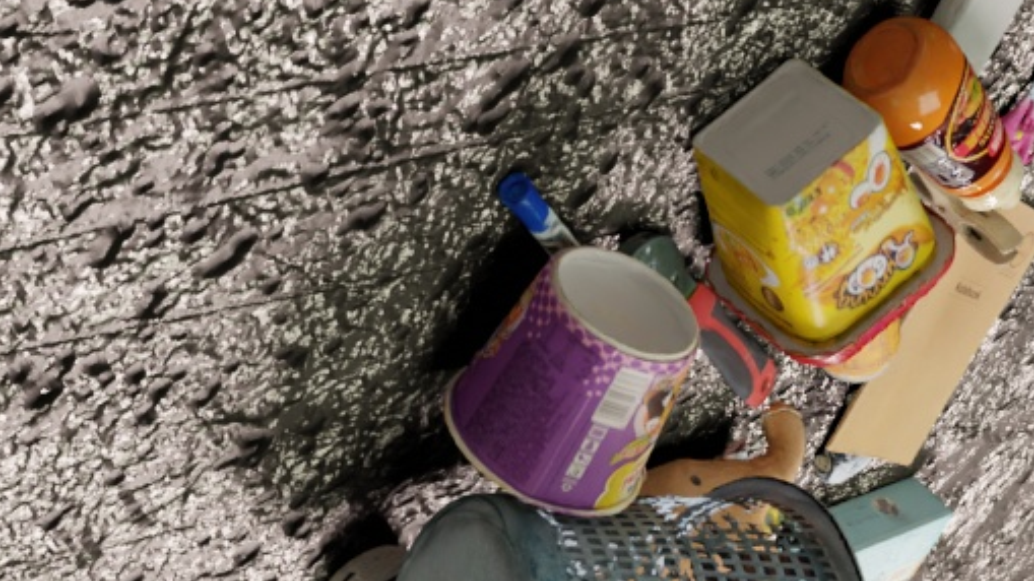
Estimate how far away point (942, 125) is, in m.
0.99
